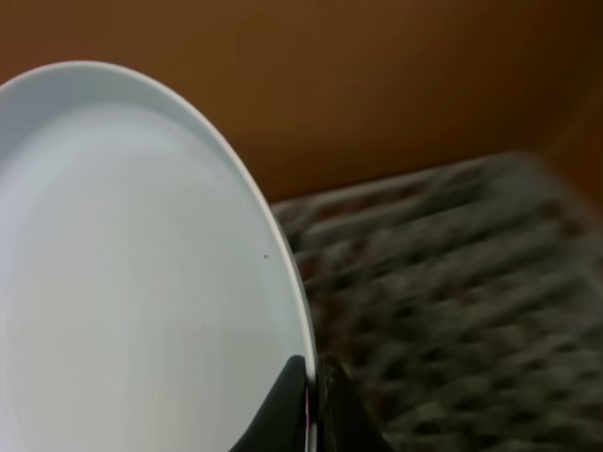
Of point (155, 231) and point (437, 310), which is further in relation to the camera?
point (437, 310)

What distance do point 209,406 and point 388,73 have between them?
0.378m

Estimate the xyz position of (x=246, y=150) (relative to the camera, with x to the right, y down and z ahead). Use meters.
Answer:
(-0.056, -0.078, 0.421)

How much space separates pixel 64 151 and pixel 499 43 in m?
0.442

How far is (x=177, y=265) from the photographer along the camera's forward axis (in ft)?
0.411

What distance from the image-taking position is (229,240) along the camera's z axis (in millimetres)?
117

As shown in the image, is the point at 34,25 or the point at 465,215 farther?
the point at 465,215

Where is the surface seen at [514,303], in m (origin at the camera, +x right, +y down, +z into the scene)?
(0.233, 0.084, 0.437)

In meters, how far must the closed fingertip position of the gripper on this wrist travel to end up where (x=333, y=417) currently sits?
0.031

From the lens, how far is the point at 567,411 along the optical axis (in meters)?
0.377

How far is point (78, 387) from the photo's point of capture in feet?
0.459

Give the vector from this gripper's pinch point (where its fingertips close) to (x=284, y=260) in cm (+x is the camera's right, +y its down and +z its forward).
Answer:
(-0.6, -2.6, 1.0)

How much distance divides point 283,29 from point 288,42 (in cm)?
1.2

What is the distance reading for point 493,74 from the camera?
18.20 inches

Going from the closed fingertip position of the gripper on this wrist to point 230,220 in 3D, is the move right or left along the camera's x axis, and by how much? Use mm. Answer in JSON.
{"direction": "left", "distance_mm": 22}

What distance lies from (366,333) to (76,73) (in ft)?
1.098

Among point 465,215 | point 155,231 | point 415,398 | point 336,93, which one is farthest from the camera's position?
point 465,215

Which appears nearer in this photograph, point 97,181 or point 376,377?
point 97,181

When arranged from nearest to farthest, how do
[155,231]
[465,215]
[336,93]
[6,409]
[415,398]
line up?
[155,231] < [6,409] < [415,398] < [336,93] < [465,215]

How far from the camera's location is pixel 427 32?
386 millimetres

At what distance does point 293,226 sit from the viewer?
1.365ft

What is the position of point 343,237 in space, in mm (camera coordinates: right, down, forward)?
(47, 13, 451)

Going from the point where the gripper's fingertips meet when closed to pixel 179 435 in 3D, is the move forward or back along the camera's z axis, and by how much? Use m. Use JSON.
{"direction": "forward", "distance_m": 0.025}

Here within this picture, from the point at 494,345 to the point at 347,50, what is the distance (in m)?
0.324

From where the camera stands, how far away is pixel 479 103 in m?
0.496

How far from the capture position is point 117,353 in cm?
13.3

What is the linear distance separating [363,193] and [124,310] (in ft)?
1.078
